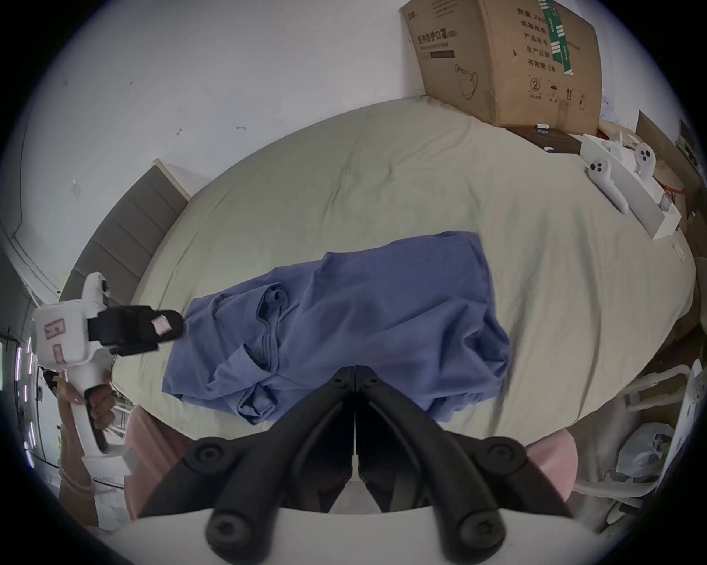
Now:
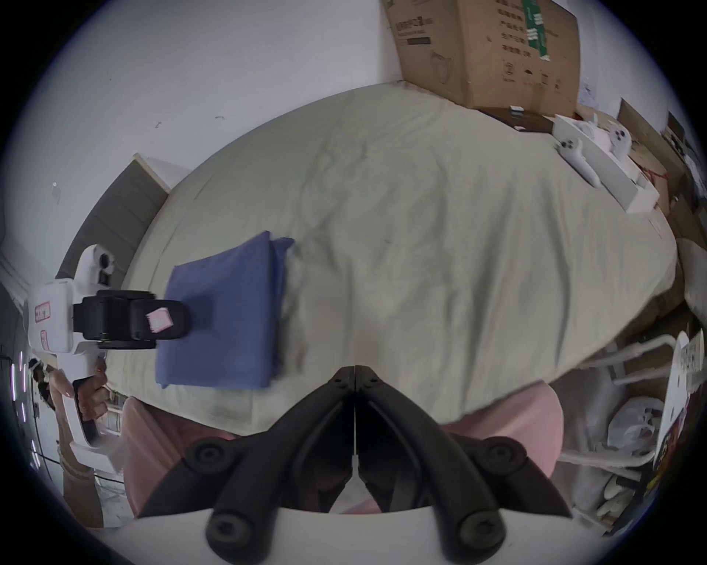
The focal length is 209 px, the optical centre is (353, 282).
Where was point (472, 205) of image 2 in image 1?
[505, 237]
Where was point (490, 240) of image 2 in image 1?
[524, 279]
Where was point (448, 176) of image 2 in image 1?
[480, 202]
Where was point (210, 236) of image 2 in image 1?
[226, 252]
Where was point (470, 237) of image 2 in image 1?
[504, 274]
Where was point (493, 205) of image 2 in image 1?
[527, 237]
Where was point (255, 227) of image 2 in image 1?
[274, 246]
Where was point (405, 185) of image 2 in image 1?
[435, 212]
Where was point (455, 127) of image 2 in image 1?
[484, 148]
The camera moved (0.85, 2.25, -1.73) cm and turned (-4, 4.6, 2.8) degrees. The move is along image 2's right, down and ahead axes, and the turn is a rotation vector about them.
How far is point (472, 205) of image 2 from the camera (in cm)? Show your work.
Same point in image 1: (505, 237)
Lens distortion: too large to triangulate
Estimated depth ≈ 22.6 cm
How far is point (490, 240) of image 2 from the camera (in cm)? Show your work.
Same point in image 1: (524, 279)
Lens distortion: too large to triangulate
Estimated depth ≈ 19.7 cm
